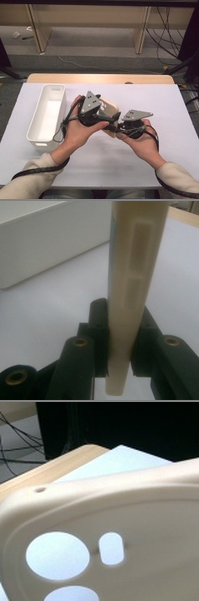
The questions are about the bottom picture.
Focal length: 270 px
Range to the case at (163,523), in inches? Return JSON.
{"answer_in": 3.0}
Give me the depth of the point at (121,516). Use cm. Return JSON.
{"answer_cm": 7.3}
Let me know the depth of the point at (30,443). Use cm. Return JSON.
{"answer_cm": 212.8}
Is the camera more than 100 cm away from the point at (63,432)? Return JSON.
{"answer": true}
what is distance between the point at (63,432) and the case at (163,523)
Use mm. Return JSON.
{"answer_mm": 1452}
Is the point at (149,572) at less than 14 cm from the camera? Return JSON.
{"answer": true}
